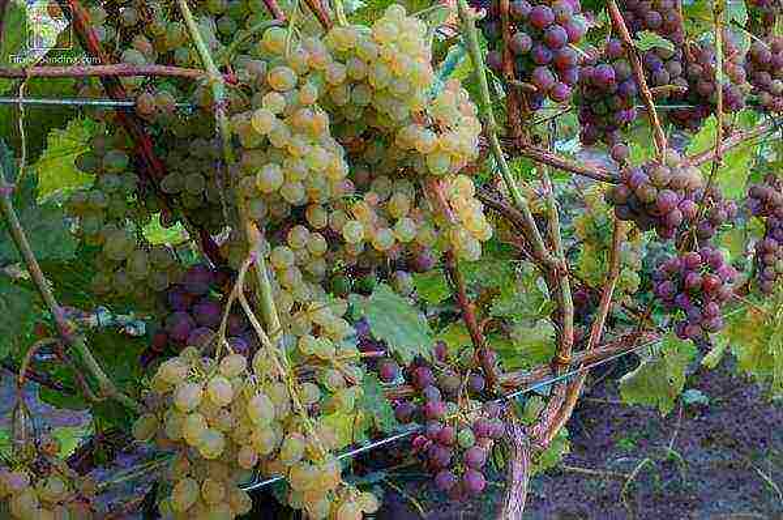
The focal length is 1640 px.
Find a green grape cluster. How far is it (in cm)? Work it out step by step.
Location: (119, 227)
Opposite edges: (93, 140), (144, 302)
Apparent size = sqrt((144 - 93)^2 + (302 - 140)^2) = 170 px
Real size: about 16.1 cm
Distance = focal length * real size / apparent size = 1640 * 16.1 / 170 = 155.3 cm
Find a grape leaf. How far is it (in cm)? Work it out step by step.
Location: (730, 161)
Opposite edges: (701, 128), (744, 195)
Apparent size = sqrt((744 - 701)^2 + (195 - 128)^2) = 80 px
Real size: about 11.3 cm
Distance = focal length * real size / apparent size = 1640 * 11.3 / 80 = 231.7 cm
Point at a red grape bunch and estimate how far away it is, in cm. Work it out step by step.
Location: (448, 422)
Opposite edges: (423, 362), (476, 495)
Apparent size = sqrt((476 - 423)^2 + (495 - 362)^2) = 143 px
Real size: about 16.0 cm
Distance = focal length * real size / apparent size = 1640 * 16.0 / 143 = 183.5 cm
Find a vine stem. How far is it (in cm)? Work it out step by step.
Location: (546, 369)
Opposite edges: (386, 397), (655, 337)
Apparent size = sqrt((655 - 386)^2 + (397 - 337)^2) = 276 px
Real size: about 33.5 cm
Distance = focal length * real size / apparent size = 1640 * 33.5 / 276 = 199.1 cm
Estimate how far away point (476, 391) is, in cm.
191.7
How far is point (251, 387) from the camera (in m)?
1.376
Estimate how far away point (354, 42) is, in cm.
145.4
